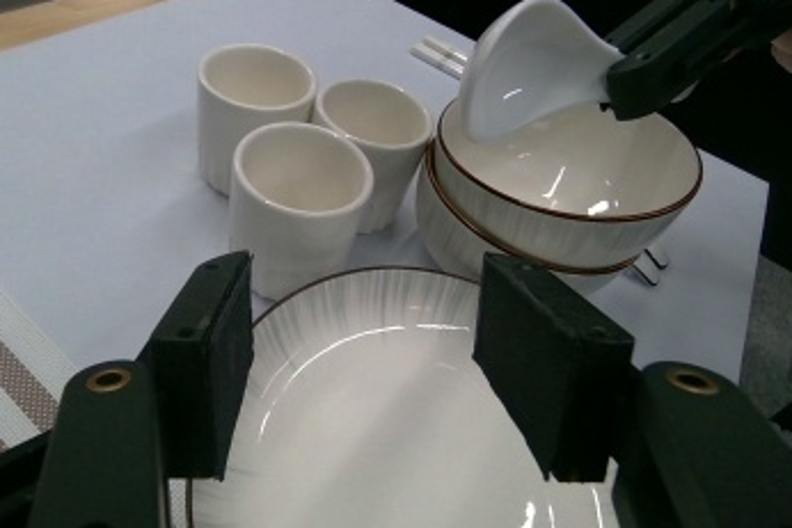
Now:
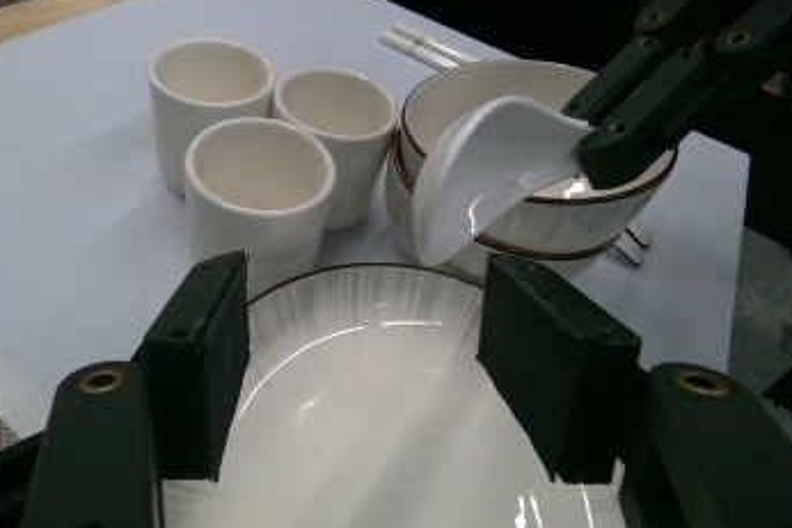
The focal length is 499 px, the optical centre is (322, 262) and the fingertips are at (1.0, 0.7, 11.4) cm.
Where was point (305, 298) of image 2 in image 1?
[338, 296]
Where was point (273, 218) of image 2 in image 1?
[313, 219]
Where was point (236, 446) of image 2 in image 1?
[263, 437]
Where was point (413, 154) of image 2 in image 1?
[446, 164]
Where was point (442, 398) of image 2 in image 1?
[459, 398]
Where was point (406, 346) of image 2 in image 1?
[430, 348]
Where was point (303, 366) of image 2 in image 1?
[332, 361]
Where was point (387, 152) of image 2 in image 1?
[420, 161]
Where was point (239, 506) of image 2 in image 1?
[258, 498]
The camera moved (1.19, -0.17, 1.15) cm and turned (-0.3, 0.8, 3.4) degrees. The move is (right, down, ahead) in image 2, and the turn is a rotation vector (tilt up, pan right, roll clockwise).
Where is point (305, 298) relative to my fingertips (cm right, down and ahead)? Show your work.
Match in image 1: (338, 296)
Lens distortion: small
With the camera's turn undone = (338, 296) rotated by (0.3, -0.8, -3.4) degrees = (333, 293)
Parallax in x = 333 − 305 = 28 px
Pixels from centre = 333 − 322 = 11 px
Depth = (focal length × move right − pixels from centre × move ahead) ÷ parallax = (499 × 1.19 − 11 × 1.15) ÷ 28 = (593.81 − 12.65) ÷ 28 = 581.16 ÷ 28 = 20.8 cm
Right of the camera = (x − centre x) × depth ÷ focal length = (305 − 322) × 20.8 ÷ 499 = -0.7 cm
Down from the camera = (y − centre y) × depth ÷ focal length = (298 − 262) × 20.8 ÷ 499 = 1.5 cm
From the fingertips = (right, down, depth) − fingertips = (-0.7, 1.5, 20.8) − (1.0, 0.7, 11.4) = (-1.7, 0.8, 9.4) cm
Would the fingertips close on that exact spot? no
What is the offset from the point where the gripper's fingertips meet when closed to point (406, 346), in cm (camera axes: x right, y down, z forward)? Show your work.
Match in image 1: (430, 348)
Lens distortion: small
With the camera's turn undone = (430, 348) rotated by (0.3, -0.8, -3.4) degrees = (427, 339)
Parallax in x = 427 − 406 = 21 px
Pixels from centre = 427 − 322 = 105 px
Depth = (focal length × move right − pixels from centre × move ahead) ÷ parallax = (499 × 1.19 − 105 × 1.15) ÷ 21 = (593.81 − 120.75) ÷ 21 = 473.06 ÷ 21 = 22.5 cm
Right of the camera = (x − centre x) × depth ÷ focal length = (406 − 322) × 22.5 ÷ 499 = 3.8 cm
Down from the camera = (y − centre y) × depth ÷ focal length = (346 − 262) × 22.5 ÷ 499 = 3.8 cm
From the fingertips = (right, down, depth) − fingertips = (3.8, 3.8, 22.5) − (1.0, 0.7, 11.4) = (2.8, 3.1, 11.1) cm
Would the fingertips close on that exact spot? no
